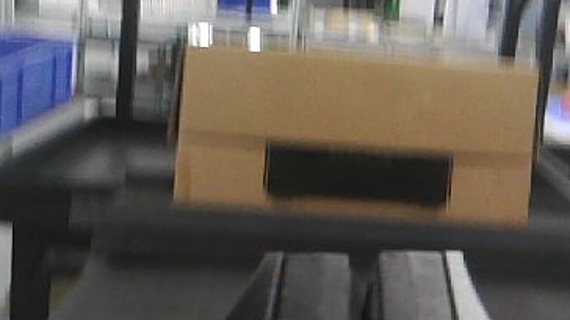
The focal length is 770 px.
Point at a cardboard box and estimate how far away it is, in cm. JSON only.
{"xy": [315, 132], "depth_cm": 96.4}
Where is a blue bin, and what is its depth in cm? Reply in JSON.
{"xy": [7, 79], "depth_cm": 145.0}
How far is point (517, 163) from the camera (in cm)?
99.5
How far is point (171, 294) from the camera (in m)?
0.867
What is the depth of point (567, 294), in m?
0.968
